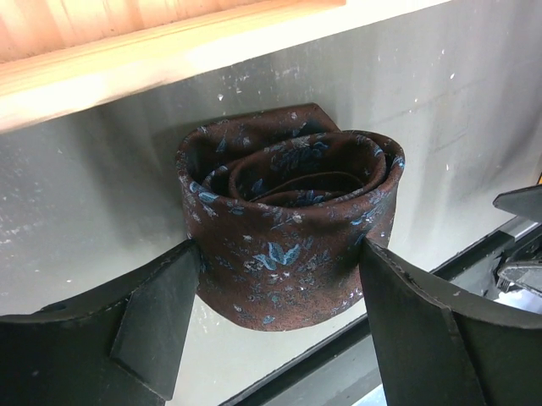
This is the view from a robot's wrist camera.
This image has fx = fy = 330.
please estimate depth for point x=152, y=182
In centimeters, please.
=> 14.0 cm.
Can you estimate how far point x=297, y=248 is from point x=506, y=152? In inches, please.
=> My estimate is 10.1 in.
